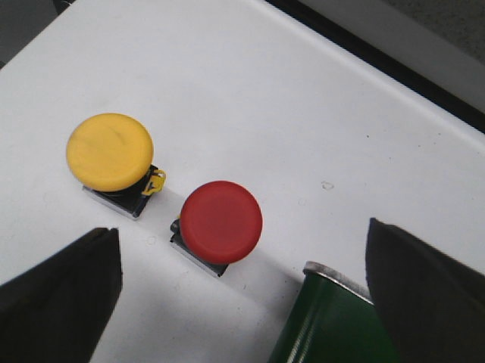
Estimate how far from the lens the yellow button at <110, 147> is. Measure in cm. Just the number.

17

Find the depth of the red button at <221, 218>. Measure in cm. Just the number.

17

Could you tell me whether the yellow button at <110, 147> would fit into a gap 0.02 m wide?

no

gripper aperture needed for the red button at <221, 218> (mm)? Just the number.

38

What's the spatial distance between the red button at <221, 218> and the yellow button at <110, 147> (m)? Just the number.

0.06

